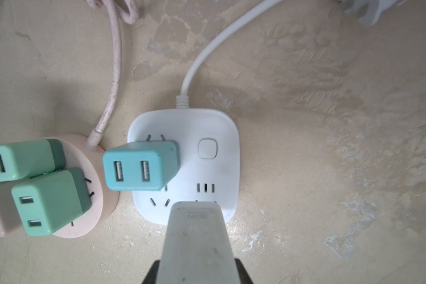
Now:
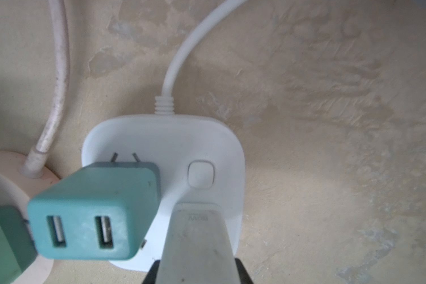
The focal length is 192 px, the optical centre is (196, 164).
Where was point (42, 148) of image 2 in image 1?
[99, 129]
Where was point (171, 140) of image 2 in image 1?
[186, 121]
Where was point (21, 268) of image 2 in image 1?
[82, 210]
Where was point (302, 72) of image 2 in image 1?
[286, 73]
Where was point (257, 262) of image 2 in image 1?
[255, 228]
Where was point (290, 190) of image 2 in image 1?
[280, 166]
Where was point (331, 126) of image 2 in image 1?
[312, 113]
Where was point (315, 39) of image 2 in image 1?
[294, 48]
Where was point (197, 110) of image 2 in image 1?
[207, 103]
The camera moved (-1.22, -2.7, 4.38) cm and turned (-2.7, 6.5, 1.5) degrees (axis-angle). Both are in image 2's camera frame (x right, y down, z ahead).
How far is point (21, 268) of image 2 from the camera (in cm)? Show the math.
Match in image 1: (82, 210)
Lens distortion: small, but non-square pixels can throw off triangulation
Depth ≈ 12.0 cm
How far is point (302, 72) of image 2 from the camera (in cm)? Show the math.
Match in image 1: (286, 73)
Lens distortion: small, but non-square pixels can throw off triangulation
Depth ≈ 12.1 cm
